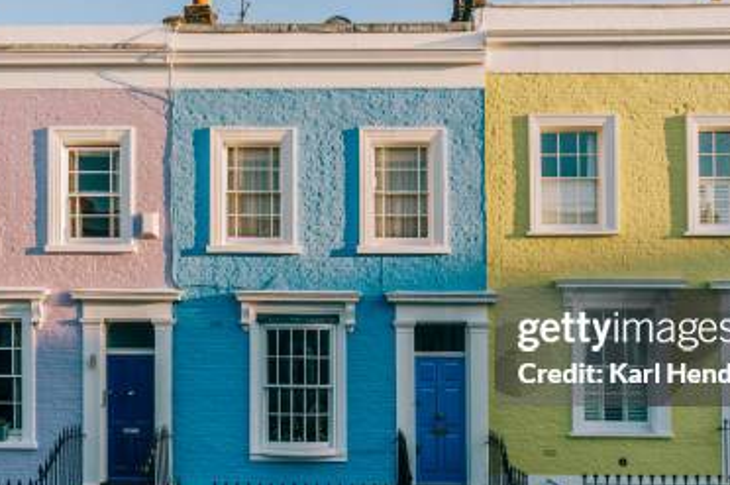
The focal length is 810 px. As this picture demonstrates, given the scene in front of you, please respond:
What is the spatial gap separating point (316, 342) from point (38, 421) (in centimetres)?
428

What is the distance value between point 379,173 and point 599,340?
422 cm

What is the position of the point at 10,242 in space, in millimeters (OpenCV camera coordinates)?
(-5348, -7, 12337)

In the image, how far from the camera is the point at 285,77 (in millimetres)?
12356

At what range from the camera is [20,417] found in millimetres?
12455

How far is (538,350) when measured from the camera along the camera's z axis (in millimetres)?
12098

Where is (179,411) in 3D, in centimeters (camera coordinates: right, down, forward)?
(-275, 250, 1215)

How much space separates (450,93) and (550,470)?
19.2 ft

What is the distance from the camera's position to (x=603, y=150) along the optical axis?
481 inches

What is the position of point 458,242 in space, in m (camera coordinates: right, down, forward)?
(1.41, 0.00, 12.13)

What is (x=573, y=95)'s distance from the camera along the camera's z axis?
480 inches

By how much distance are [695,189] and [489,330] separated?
378 centimetres

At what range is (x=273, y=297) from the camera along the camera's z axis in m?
12.0

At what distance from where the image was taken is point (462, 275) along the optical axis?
12098 millimetres

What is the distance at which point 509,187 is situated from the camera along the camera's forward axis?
12165 mm

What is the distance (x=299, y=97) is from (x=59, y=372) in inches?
215

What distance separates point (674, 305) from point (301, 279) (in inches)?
222

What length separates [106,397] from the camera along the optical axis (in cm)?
1235
